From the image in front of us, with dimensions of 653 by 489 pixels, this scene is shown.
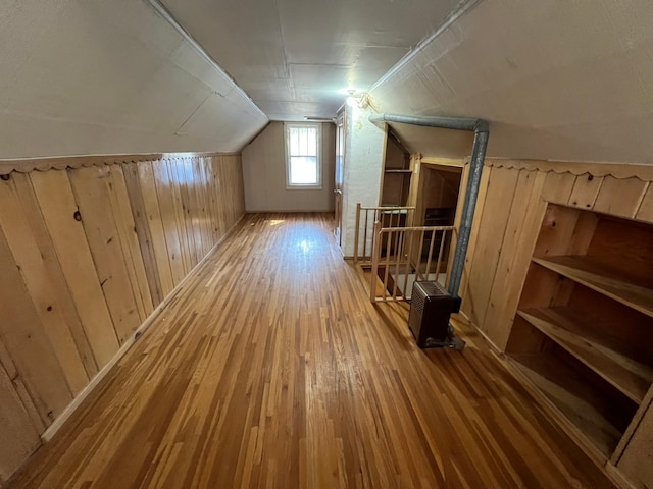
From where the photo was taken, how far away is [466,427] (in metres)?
1.56

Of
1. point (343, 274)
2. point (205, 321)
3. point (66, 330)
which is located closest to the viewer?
point (66, 330)

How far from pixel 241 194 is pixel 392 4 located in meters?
5.42

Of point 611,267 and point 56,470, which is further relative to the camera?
point 611,267

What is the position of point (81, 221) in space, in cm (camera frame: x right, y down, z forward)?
(-154, -14, 167)

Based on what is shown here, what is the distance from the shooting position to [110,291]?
75.7 inches

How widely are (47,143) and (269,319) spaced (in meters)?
1.91

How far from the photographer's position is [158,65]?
1.59 m

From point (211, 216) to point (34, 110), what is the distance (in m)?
3.05

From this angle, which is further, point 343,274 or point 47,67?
point 343,274

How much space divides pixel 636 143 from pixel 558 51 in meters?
0.55

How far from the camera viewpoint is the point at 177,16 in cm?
137

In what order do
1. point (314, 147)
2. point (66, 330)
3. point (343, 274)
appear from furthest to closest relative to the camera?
point (314, 147) > point (343, 274) > point (66, 330)

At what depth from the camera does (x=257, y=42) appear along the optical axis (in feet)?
5.58

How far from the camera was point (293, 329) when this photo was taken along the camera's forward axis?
238 cm

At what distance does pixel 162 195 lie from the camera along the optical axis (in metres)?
2.66

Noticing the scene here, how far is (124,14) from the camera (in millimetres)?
1156

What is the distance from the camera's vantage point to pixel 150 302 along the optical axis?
8.00 ft

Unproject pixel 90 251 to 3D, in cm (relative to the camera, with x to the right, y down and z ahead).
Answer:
(-154, 4, 174)

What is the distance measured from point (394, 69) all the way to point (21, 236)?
2603 millimetres

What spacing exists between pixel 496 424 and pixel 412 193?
316 centimetres

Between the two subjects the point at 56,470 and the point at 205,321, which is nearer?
the point at 56,470

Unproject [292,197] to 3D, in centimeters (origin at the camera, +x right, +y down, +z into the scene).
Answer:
(-85, -118, 664)
